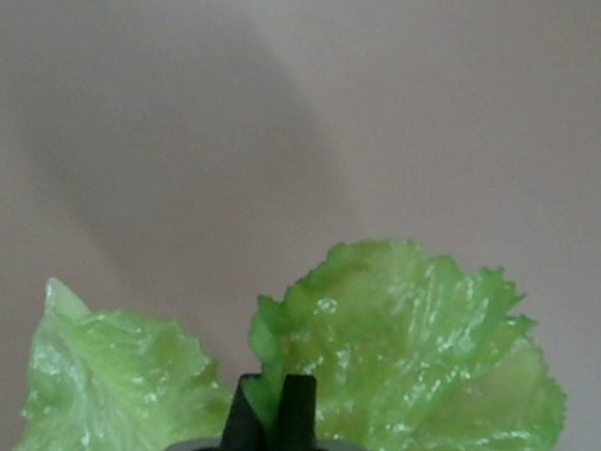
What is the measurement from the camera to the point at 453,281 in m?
0.16

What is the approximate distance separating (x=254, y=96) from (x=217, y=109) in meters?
0.02

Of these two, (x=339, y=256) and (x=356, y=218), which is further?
(x=356, y=218)

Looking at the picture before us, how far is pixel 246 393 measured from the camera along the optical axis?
0.15 m

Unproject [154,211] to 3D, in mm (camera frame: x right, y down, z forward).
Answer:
(-76, -7, 346)

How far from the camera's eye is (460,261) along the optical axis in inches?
13.55

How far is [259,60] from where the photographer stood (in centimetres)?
33.4

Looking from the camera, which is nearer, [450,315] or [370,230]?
[450,315]

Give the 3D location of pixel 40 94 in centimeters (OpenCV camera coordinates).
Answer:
(-13.4, -6.8, 34.0)

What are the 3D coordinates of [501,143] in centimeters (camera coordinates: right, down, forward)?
(10.4, -4.2, 33.6)

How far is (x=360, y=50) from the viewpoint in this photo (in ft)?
1.09

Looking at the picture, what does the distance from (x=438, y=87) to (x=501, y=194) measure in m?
0.06

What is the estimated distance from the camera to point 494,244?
0.34 m

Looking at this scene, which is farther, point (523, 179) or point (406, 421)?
point (523, 179)

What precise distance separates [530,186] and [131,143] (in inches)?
8.16

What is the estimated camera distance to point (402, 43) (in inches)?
13.02

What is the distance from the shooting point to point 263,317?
162 mm

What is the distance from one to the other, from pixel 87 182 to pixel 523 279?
0.23 metres

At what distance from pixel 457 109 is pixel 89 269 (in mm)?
209

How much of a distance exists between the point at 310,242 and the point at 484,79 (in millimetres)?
123

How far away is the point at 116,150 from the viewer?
0.34 metres
